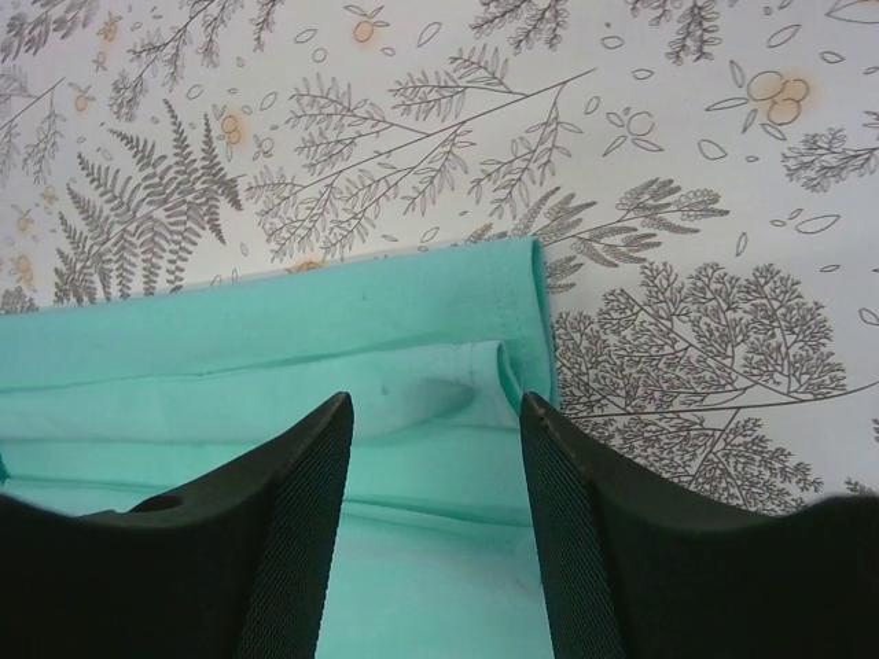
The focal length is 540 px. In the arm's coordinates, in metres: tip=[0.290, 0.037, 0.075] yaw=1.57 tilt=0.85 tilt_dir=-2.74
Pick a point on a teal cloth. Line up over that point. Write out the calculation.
Teal cloth: at (132, 397)
Going straight down, the gripper lands at: (476, 383)
Gap right in the image: about -0.209 m
Gap up in the image: about -0.030 m
Image right, in the arm's axes = (cos(yaw), sin(yaw)) = (cos(1.57), sin(1.57)) = (0.001, 1.000)
Image up, in the arm's axes = (-sin(yaw), cos(yaw)) = (-1.000, 0.001)
Move = gap right * image right + gap up * image up = -0.209 * (0.001, 1.000) + (-0.030) * (-1.000, 0.001) = (0.030, -0.209) m
New position = tip + move = (0.290, 0.037) + (0.030, -0.209) = (0.320, -0.172) m
Distance to move = sqrt(0.030^2 + (-0.209)^2) = 0.211 m
Lined up before the move (within 0.02 m)? 0.211 >= 0.02, so no
